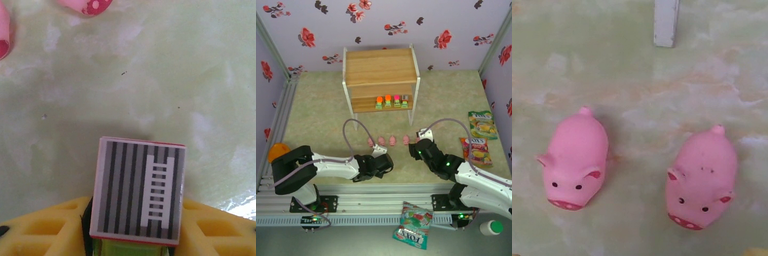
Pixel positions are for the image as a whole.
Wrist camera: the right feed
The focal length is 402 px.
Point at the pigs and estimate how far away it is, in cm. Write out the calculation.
Pixel: (575, 163)
Opposite edges: (550, 201), (600, 124)
Size in the image = √((600 - 550)² + (201 - 124)²) = 92 px
True size ≈ 4.5 cm
Distance = focal length × true size / size in the image = 402 × 4.5 / 92 = 19.7 cm
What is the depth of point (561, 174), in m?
0.189
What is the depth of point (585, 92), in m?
0.239
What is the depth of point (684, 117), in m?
0.228
